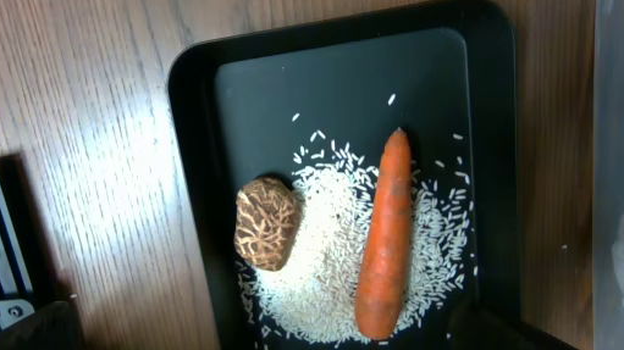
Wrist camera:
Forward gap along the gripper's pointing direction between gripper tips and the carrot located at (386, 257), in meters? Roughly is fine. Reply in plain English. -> Counting only the direction the gripper points, the carrot located at (386, 257) is ahead of the jaw tips by 0.13 m.
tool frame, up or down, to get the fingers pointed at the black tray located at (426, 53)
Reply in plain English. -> To aim directly at the black tray located at (426, 53), the end effector must shift, in its own frame, up.
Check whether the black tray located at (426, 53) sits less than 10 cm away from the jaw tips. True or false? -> False.
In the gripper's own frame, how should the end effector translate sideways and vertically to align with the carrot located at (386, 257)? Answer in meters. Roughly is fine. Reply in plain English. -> Aligning the claw with the carrot located at (386, 257) in the tool frame takes 0.08 m to the right and 0.08 m down.
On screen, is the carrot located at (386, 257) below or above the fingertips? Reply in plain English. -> In the photo, the carrot located at (386, 257) is above the fingertips.
